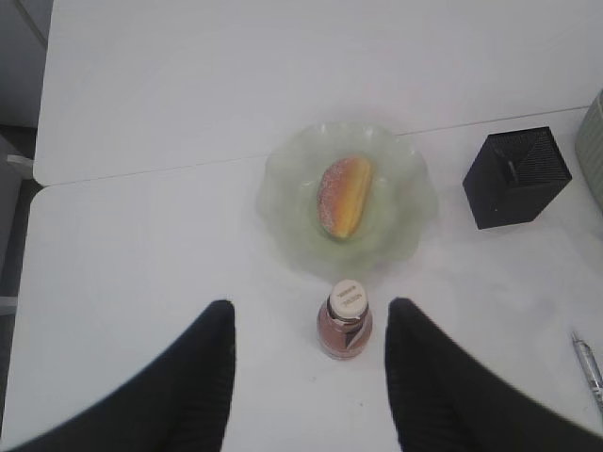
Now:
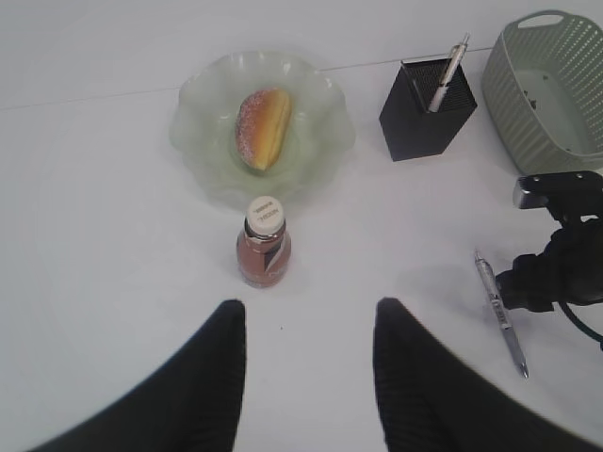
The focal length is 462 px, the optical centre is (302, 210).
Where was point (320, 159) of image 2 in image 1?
[402, 227]
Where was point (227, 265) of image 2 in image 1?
[307, 333]
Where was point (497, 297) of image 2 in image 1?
[599, 384]
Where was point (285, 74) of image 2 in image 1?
[367, 140]
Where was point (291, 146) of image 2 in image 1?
[372, 212]
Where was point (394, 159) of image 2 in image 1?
[479, 227]
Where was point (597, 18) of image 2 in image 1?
out of view
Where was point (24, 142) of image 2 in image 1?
[127, 209]
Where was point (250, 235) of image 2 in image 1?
[332, 317]
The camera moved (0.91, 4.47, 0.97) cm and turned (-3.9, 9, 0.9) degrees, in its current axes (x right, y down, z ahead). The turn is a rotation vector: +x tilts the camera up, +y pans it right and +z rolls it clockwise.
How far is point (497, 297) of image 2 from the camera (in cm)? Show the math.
Match in image 1: (599, 384)
Lens distortion: small
With the camera's turn undone = (599, 384) rotated by (3.9, -9, -0.9) degrees = (502, 333)
Parallax in y = 333 − 297 = 36 px
Pixels from centre = 333 − 210 = 123 px
Depth = (focal length × move down − pixels from centre × move ahead) ÷ parallax = (462 × 4.47 − 123 × 0.97) ÷ 36 = (2065.14 − 119.31) ÷ 36 = 1945.83 ÷ 36 = 54.1 cm
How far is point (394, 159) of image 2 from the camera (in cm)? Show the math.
Match in image 1: (479, 227)
Lens distortion: small
With the camera's turn undone = (479, 227) rotated by (3.9, -9, -0.9) degrees = (400, 193)
Parallax in y = 193 − 159 = 34 px
Pixels from centre = 193 − 210 = -17 px
Depth = (focal length × move down − pixels from centre × move ahead) ÷ parallax = (462 × 4.47 − (-17) × 0.97) ÷ 34 = (2065.14 − (-16.49)) ÷ 34 = 2081.63 ÷ 34 = 61.2 cm
